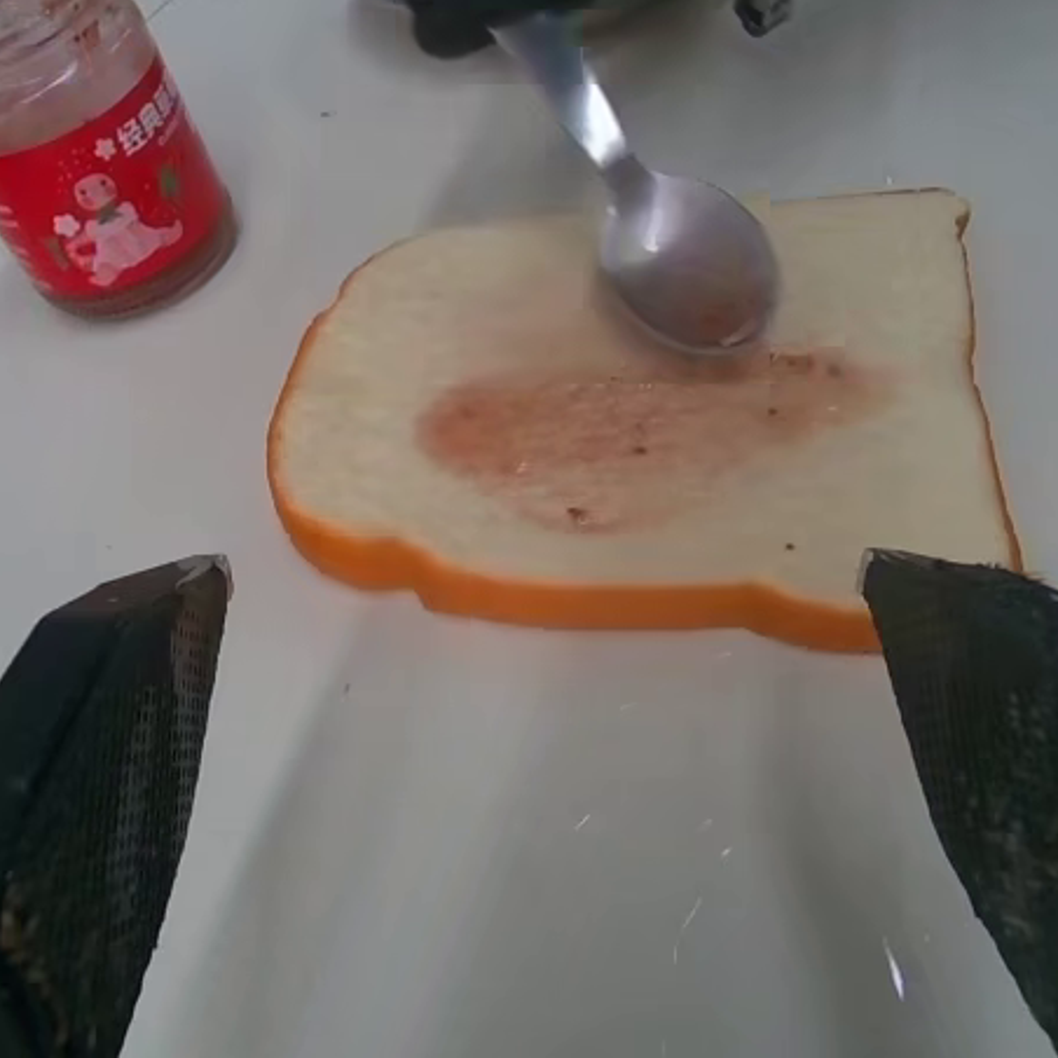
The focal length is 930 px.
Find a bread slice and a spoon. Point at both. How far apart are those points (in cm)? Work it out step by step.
Bread slice: pixel (488, 450), depth ≈ 18.0 cm
Spoon: pixel (686, 256), depth ≈ 16.7 cm
Offset in the image plane ≈ 5.0 cm
Depth offset = 18.0 - 16.7 = 1.3 cm
Total distance = √(offset in the image plane² + depth offset²) = √(5.0² + 1.3²) = 5.2 cm
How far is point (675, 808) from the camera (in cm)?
14.2
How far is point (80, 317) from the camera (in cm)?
25.2
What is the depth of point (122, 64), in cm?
20.8
